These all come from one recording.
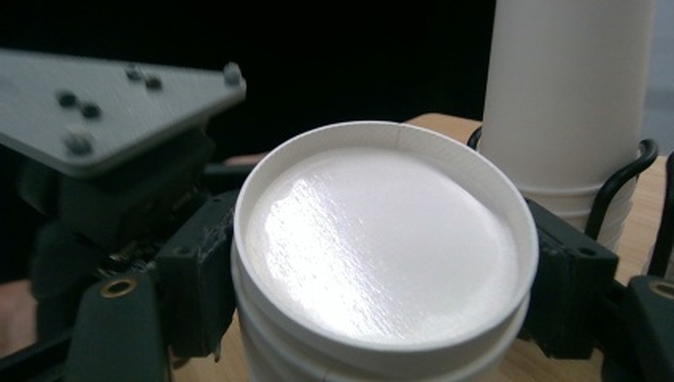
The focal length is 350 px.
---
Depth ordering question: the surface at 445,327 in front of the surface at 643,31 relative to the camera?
yes

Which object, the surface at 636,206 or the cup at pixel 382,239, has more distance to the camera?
Comparing the surface at 636,206 with the cup at pixel 382,239, the object at greater depth is the surface at 636,206.

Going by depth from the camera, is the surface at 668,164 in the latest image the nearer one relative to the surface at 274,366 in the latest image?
no

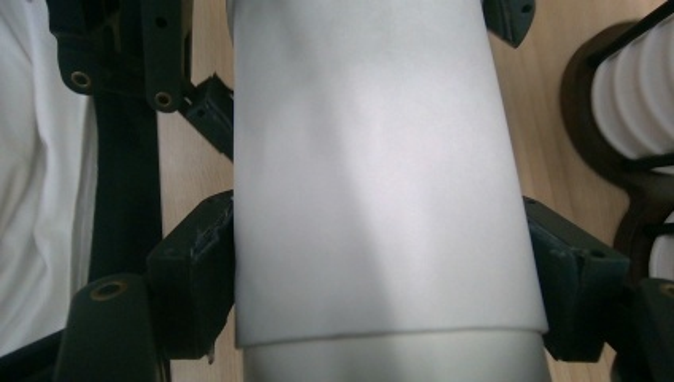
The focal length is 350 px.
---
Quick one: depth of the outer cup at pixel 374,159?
Judging by eye, the outer cup at pixel 374,159 is 0.063 m from the camera.

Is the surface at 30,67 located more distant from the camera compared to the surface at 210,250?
yes

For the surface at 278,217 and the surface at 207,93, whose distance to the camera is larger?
Of the surface at 278,217 and the surface at 207,93, the one sitting further away is the surface at 207,93.

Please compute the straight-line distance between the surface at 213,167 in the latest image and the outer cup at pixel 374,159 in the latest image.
The distance of the surface at 213,167 in the latest image from the outer cup at pixel 374,159 in the latest image is about 0.147 m.

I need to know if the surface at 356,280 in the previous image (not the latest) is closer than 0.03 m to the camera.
no

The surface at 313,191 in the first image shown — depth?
From where the picture was taken, the surface at 313,191 in the first image shown is about 0.085 m away.

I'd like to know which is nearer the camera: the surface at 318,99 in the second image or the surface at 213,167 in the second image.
The surface at 318,99 in the second image and the surface at 213,167 in the second image differ in depth, and the closer of them is the surface at 318,99 in the second image.

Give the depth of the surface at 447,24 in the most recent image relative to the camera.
The surface at 447,24 in the most recent image has a depth from the camera of 0.072 m.

